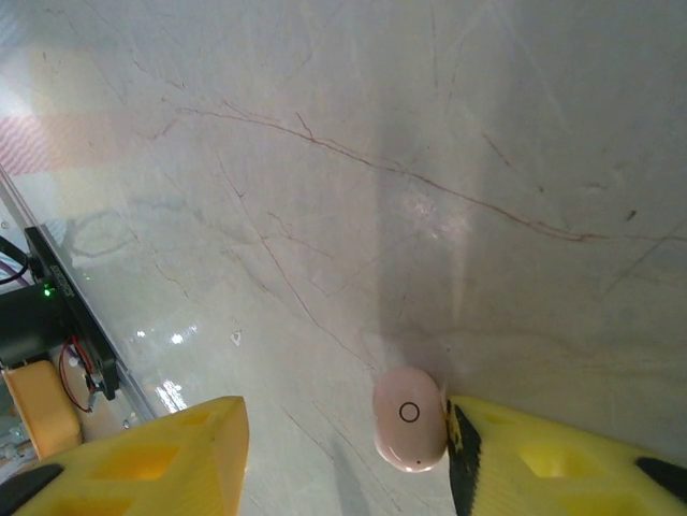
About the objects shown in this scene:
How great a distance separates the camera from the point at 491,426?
0.075 meters

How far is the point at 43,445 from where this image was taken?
25.90 inches

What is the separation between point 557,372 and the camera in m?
0.072

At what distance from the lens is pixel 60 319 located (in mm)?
381

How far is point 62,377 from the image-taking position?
69.7cm

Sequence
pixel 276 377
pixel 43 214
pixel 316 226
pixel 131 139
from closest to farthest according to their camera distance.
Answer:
1. pixel 316 226
2. pixel 276 377
3. pixel 131 139
4. pixel 43 214

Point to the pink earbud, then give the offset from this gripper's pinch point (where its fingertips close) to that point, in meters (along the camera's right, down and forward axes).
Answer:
(408, 420), offset (0.013, -0.002, -0.006)

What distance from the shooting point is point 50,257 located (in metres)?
0.401

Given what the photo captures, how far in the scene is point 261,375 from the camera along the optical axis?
157mm

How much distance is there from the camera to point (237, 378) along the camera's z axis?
174 mm

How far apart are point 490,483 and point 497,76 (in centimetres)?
6.4

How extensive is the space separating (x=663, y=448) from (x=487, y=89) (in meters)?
0.061

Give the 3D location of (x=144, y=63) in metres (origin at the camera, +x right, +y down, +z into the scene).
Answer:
(-0.068, -0.068, 0.146)

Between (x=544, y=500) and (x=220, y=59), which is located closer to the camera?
(x=544, y=500)

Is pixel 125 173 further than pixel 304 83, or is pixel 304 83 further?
pixel 125 173

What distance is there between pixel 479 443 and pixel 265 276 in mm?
81

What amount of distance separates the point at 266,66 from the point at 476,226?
0.064 meters

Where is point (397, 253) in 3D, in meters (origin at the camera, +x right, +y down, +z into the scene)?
(0.013, -0.001, 0.090)
